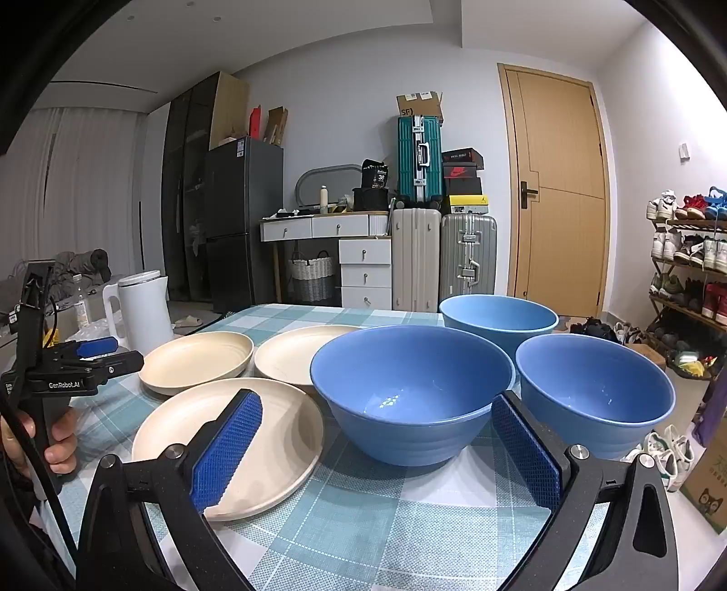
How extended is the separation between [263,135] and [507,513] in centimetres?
323.6

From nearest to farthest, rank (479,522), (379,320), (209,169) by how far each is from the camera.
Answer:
1. (479,522)
2. (379,320)
3. (209,169)

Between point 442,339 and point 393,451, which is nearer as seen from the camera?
point 393,451

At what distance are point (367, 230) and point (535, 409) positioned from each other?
191.0 centimetres

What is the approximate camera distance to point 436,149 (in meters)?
1.74

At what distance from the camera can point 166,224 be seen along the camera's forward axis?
2.46 meters

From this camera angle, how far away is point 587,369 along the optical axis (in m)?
0.27

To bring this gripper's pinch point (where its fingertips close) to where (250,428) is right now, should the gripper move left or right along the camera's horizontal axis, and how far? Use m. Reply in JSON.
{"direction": "left", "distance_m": 0.049}

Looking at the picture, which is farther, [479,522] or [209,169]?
[209,169]

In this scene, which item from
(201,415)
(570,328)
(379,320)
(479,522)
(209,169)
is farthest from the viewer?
(209,169)

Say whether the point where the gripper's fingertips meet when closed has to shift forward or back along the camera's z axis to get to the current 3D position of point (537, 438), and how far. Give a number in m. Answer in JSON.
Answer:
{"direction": "back", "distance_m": 0.060}

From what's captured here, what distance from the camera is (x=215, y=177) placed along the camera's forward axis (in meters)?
2.06

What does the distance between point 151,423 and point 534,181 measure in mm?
2813

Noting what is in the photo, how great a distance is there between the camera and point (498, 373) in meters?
0.24

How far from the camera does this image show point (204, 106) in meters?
1.92

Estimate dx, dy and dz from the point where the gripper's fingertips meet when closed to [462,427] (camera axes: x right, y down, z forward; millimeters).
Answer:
(58, 42, 41)

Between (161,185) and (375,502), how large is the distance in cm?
369.6

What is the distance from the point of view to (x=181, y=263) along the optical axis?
100.82 inches

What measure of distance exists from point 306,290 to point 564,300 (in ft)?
7.88

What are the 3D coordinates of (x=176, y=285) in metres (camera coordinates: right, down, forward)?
(-2.383, -0.318, 2.682)

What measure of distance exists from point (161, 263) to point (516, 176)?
12.881 ft

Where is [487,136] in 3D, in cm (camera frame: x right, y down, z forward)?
(99.0, -155.3, 194.7)

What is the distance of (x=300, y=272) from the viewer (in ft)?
7.08

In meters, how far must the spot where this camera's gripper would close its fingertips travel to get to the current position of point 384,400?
0.19

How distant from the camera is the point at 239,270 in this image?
2241mm

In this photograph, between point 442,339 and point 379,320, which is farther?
point 379,320

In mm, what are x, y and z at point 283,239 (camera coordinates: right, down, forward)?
(-749, -593, 2131)
